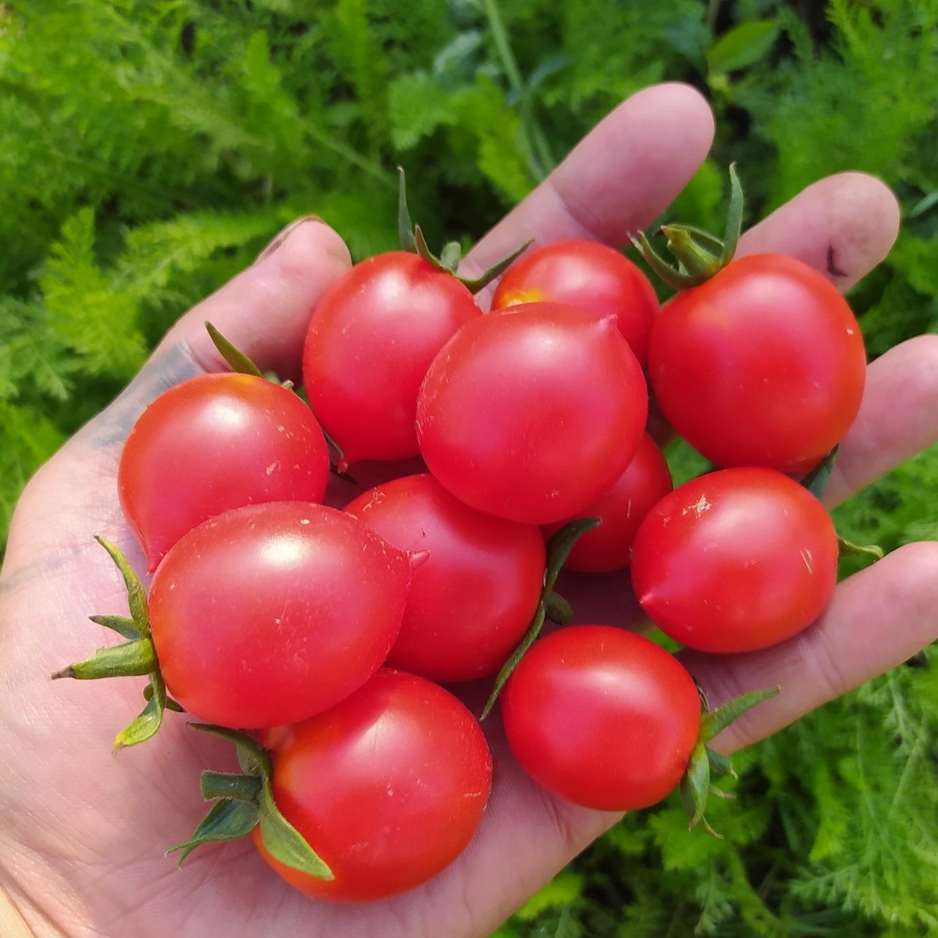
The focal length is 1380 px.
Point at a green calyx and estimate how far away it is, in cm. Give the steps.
Location: (128, 656)
Edge pixels: (110, 542), (140, 741)
Span in pixels = sqrt((140 - 110)**2 + (741 - 542)**2) = 201 px
True span ~ 2.3 cm
Distance from the camera = focal length * true span / span in pixels = 1380 * 2.3 / 201 = 15.8 cm
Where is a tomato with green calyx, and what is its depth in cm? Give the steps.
Location: (261, 617)
Edge pixels: (58, 676), (418, 558)
Span in pixels = sqrt((418 - 58)**2 + (676 - 558)**2) = 379 px
True span ~ 4.5 cm
Distance from the camera = focal length * true span / span in pixels = 1380 * 4.5 / 379 = 16.4 cm
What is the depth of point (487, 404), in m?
0.171
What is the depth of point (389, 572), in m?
0.168
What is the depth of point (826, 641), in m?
0.194
